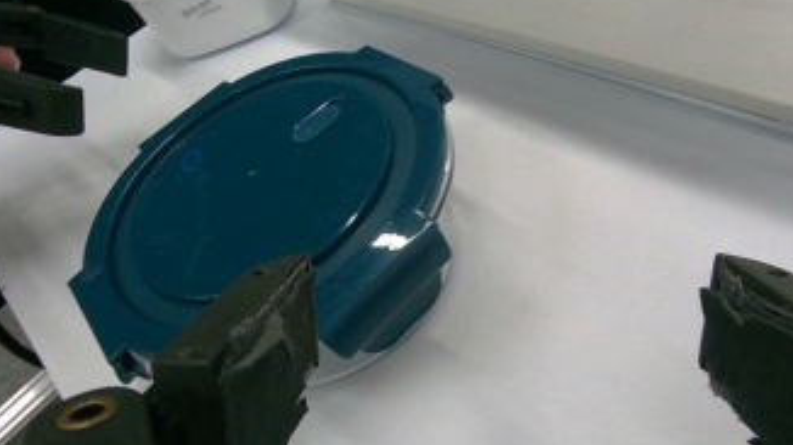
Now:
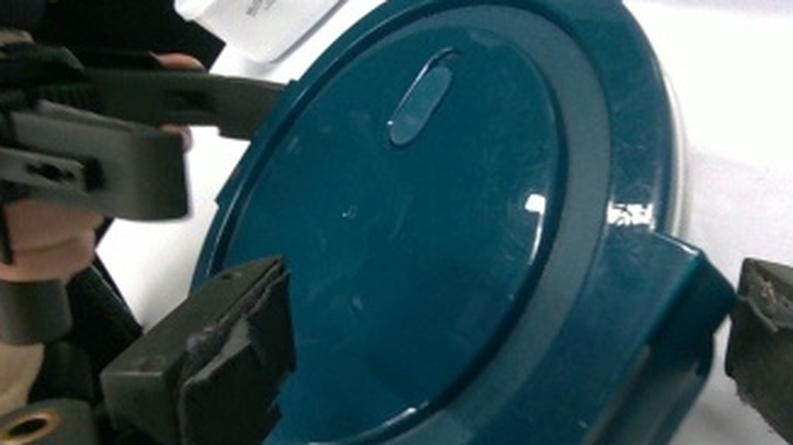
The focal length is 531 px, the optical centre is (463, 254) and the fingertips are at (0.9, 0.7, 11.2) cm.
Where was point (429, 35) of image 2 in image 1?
[334, 84]
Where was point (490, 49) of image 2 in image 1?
[367, 105]
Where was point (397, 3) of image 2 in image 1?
[318, 58]
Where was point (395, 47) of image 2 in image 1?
[310, 84]
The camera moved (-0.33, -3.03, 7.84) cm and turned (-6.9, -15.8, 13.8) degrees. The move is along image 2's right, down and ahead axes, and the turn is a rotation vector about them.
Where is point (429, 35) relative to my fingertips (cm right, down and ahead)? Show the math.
Match in image 1: (334, 84)
Lens distortion: small
With the camera's turn undone = (334, 84) rotated by (6.9, 15.8, -13.8) degrees = (435, 38)
Parallax in x = 435 − 429 = 6 px, too small to triangulate
Estimated depth ≈ 13.0 cm
Right of the camera = (x − centre x) × depth ÷ focal length = (429 − 463) × 13.0 ÷ 531 = -0.8 cm
Down from the camera = (y − centre y) × depth ÷ focal length = (35 − 254) × 13.0 ÷ 531 = -5.4 cm
Offset = (right, down, depth) − fingertips = (-0.8, -5.4, 13.0) − (0.9, 0.7, 11.2) = (-1.7, -6.1, 1.8) cm
Between the fingers? no
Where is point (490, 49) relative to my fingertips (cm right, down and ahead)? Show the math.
Match in image 1: (367, 105)
Lens distortion: small
With the camera's turn undone = (367, 105) rotated by (6.9, 15.8, -13.8) degrees = (471, 48)
Parallax in x = 471 − 490 = -19 px
Pixels from centre = 471 − 463 = 8 px
Depth = (focal length × move right − pixels from centre × move ahead) ÷ parallax = (531 × (-0.33) − 8 × 7.84) ÷ (-19) = (-175.23 − 62.72) ÷ (-19) = -237.95 ÷ (-19) = 12.5 cm
Right of the camera = (x − centre x) × depth ÷ focal length = (490 − 463) × 12.5 ÷ 531 = 0.6 cm
Down from the camera = (y − centre y) × depth ÷ focal length = (49 − 254) × 12.5 ÷ 531 = -4.8 cm
Offset = (right, down, depth) − fingertips = (0.6, -4.8, 12.5) − (0.9, 0.7, 11.2) = (-0.3, -5.5, 1.3) cm
Between the fingers? no
